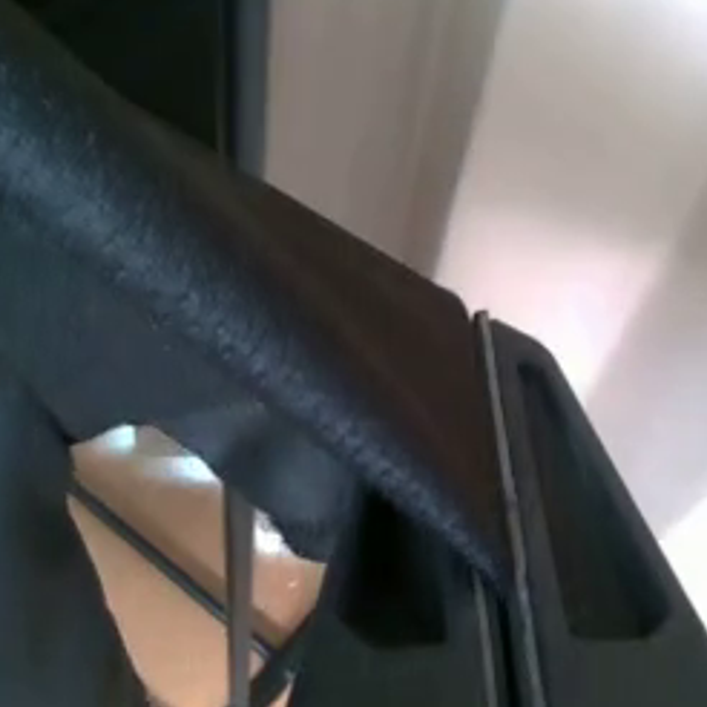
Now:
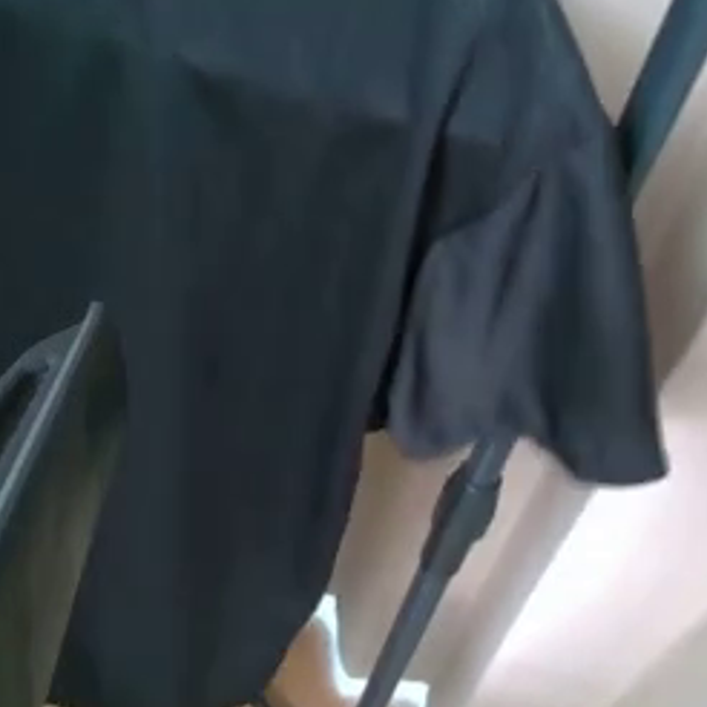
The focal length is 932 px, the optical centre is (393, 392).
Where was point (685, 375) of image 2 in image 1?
[488, 135]
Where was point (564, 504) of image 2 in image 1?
hidden
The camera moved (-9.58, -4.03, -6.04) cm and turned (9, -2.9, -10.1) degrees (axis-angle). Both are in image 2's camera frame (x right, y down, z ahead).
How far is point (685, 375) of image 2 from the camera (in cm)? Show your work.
Match in image 1: (488, 135)
Lens distortion: small
With the camera's turn undone = (488, 135) rotated by (-9, 2.9, 10.1) degrees = (563, 309)
Shift in x = 563 - 685 = -122 px
Pixels from centre = 563 - 393 = 170 px
Depth = (focal length * move right - pixels from centre * move ahead) / shift = (932 * (-9.58) - 170 * (-6.04)) / (-122) = (-8928.56 - (-1026.8)) / (-122) = -7901.76 / (-122) = 64.8 cm
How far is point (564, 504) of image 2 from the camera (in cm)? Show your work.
Match in image 1: hidden, so can't triangulate
Depth ~ 81.6 cm
